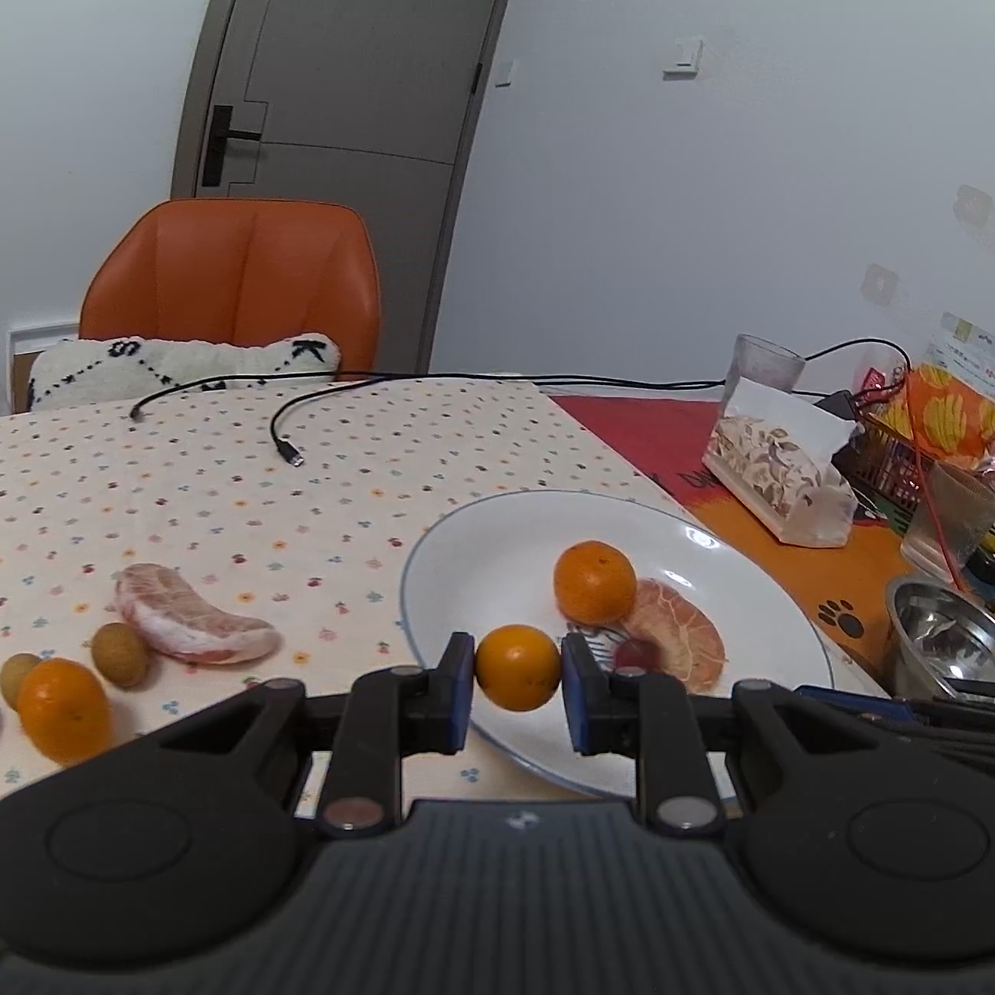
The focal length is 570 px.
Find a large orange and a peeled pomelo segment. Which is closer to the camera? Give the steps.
Large orange: pixel (593, 575), depth ≈ 26.9 cm
Peeled pomelo segment: pixel (154, 599), depth ≈ 20.9 cm
Depths: 20.9 < 26.9
Closer to the camera: peeled pomelo segment
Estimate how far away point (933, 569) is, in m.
0.451
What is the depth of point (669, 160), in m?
0.945
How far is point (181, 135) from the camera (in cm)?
105.5
